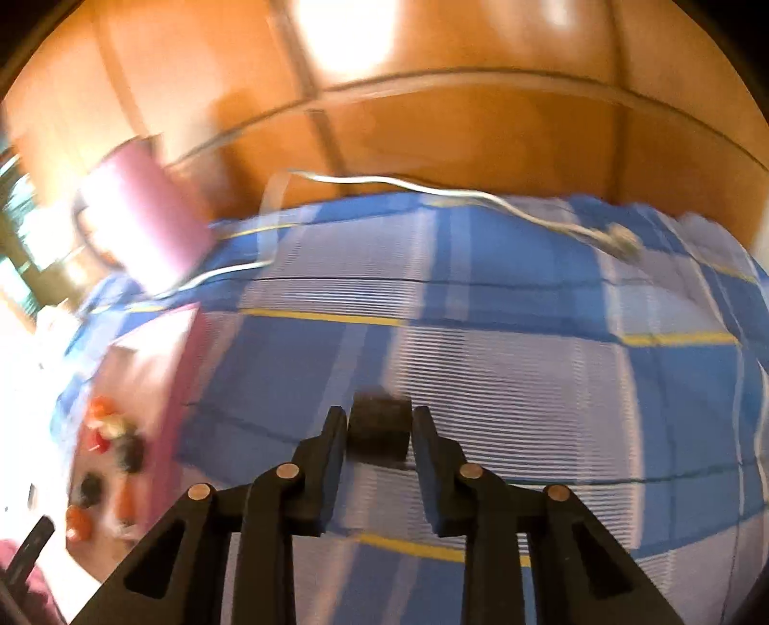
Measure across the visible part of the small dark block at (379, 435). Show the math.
Actual span ≈ 2.7 cm
Edges: (379, 459), (380, 393)
Apparent span = √((380 - 379)² + (459 - 393)²) = 66 px
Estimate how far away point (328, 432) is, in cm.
9.6
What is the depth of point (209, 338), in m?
0.268
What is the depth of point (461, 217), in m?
0.271
